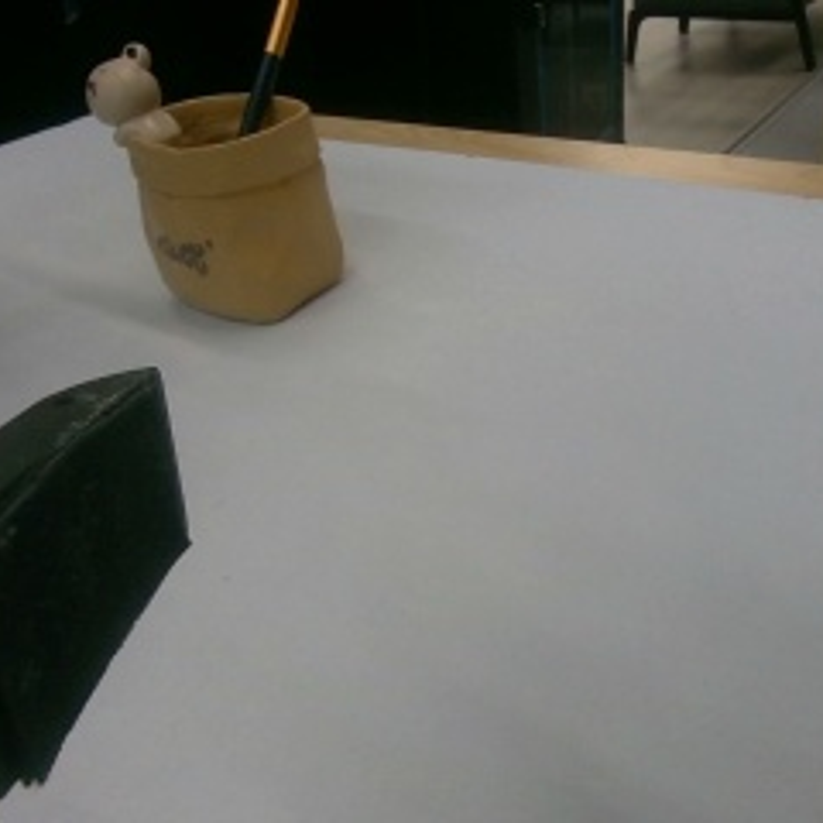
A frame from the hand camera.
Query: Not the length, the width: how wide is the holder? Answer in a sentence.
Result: The real width of the holder is roughly 79 millimetres.
